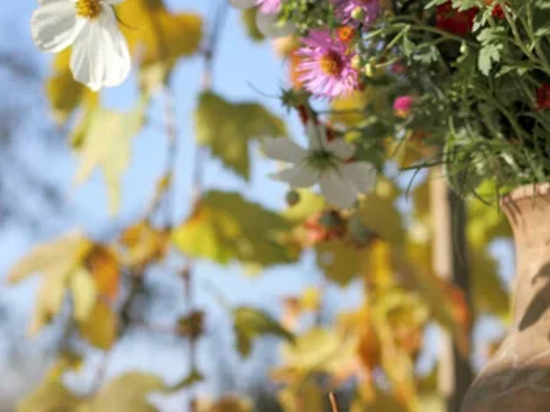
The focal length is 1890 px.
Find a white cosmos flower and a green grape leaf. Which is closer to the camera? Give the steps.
White cosmos flower: pixel (83, 11), depth ≈ 89.7 cm
Green grape leaf: pixel (234, 129), depth ≈ 151.3 cm
Depths: 89.7 < 151.3
Closer to the camera: white cosmos flower
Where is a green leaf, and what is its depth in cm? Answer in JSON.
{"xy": [234, 231], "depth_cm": 153.1}
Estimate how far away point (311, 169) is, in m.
0.999
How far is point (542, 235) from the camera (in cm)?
95.6
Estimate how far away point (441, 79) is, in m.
0.959
